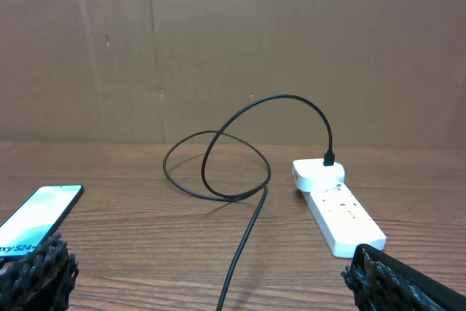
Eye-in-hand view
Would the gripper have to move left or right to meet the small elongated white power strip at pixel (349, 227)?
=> right
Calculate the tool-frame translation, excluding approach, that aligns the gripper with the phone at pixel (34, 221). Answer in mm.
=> left 256 millimetres and down 175 millimetres
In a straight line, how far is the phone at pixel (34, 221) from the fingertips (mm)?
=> 392 millimetres
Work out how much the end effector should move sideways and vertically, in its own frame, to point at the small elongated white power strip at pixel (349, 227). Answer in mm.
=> right 159 millimetres and down 150 millimetres
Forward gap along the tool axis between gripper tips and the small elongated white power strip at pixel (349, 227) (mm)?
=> 200 millimetres
